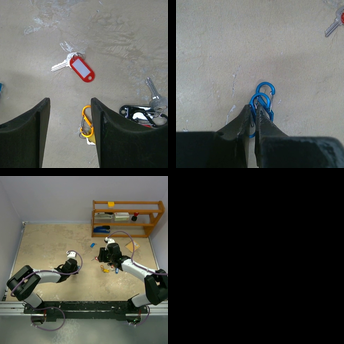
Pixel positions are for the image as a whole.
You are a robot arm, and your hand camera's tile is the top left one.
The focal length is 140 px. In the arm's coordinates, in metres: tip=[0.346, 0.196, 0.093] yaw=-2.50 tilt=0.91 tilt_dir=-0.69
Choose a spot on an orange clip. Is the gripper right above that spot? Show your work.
Orange clip: at (85, 118)
Where the gripper would land: (84, 94)
Gap right in the picture: about 0.002 m
Gap up in the picture: about -0.038 m
Picture right, in the arm's axes = (cos(yaw), sin(yaw)) = (cos(-2.50), sin(-2.50)) = (-0.801, -0.598)
Picture up, in the arm's axes = (-sin(yaw), cos(yaw)) = (0.598, -0.801)
Move = gap right * picture right + gap up * picture up = 0.002 * (-0.801, -0.598) + (-0.038) * (0.598, -0.801) = (-0.024, 0.029) m
Target = tip + move = (0.346, 0.196) + (-0.024, 0.029) = (0.322, 0.225) m
Length of the move = sqrt((-0.024)^2 + 0.029^2) = 0.038 m
Lined up (within 0.02 m)? 0.038 >= 0.02, so no
